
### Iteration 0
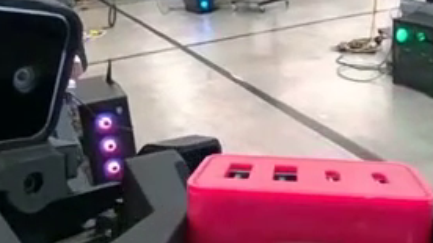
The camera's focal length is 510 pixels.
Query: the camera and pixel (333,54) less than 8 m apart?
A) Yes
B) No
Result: A
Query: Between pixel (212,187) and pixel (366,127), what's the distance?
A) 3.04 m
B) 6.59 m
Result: A
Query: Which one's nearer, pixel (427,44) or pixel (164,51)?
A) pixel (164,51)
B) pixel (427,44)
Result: B

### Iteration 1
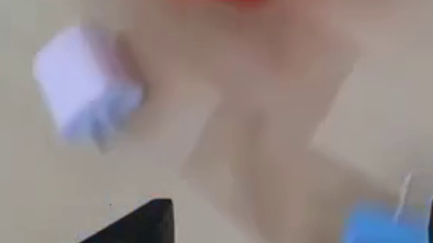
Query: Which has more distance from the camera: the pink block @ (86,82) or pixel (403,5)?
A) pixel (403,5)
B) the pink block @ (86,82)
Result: B
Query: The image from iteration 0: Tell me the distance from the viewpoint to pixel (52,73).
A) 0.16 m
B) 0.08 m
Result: A
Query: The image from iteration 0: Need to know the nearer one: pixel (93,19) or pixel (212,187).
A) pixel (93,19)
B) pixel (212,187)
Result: B

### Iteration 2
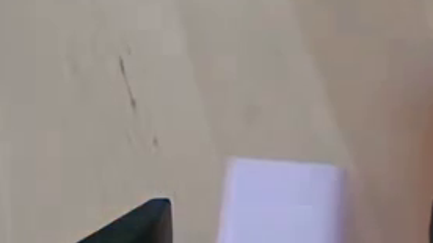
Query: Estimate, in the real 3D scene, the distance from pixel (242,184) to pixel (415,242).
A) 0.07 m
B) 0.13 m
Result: A
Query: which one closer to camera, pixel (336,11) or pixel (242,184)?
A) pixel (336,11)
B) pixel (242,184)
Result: B
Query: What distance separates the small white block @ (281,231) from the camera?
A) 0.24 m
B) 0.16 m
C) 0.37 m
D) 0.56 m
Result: B
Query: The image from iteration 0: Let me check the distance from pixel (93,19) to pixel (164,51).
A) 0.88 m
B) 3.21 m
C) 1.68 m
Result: C

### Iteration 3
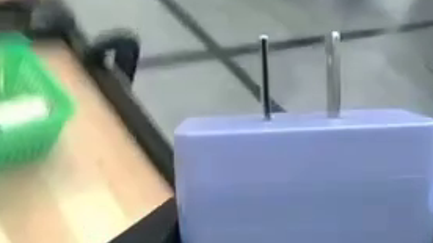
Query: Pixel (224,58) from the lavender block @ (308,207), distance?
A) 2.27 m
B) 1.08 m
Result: A
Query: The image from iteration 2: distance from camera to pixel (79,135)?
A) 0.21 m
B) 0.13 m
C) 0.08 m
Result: A
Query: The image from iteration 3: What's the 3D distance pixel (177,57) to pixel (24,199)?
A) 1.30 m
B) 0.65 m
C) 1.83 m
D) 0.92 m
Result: C

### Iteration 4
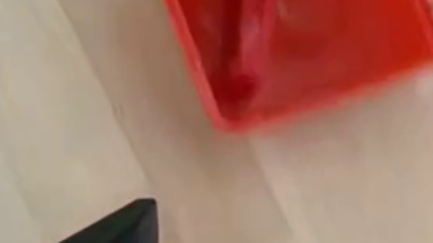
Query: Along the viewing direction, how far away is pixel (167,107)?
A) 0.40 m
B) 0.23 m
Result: B
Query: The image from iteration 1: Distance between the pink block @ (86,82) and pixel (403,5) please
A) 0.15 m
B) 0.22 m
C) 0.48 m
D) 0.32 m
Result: A

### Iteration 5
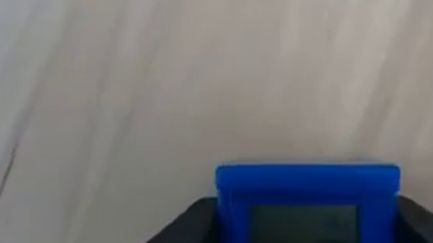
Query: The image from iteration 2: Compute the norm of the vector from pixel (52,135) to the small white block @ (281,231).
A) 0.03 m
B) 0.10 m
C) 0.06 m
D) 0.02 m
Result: B
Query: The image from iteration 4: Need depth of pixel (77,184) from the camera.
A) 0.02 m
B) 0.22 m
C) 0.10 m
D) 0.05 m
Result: B
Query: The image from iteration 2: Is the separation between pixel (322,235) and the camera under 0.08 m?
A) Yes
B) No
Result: B
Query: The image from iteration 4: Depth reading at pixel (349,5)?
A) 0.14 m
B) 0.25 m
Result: B
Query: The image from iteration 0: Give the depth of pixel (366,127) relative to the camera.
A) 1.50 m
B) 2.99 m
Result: B
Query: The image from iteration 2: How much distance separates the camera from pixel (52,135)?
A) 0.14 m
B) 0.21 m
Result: B
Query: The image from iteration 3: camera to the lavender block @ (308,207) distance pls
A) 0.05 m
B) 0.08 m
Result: B
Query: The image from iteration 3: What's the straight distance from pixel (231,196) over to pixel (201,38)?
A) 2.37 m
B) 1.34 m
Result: A
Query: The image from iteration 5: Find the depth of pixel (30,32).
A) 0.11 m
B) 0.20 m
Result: A
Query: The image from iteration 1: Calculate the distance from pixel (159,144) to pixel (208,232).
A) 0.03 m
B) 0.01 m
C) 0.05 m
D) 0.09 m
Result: C
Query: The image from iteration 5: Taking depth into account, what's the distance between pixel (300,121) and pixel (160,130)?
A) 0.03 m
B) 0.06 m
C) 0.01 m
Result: A
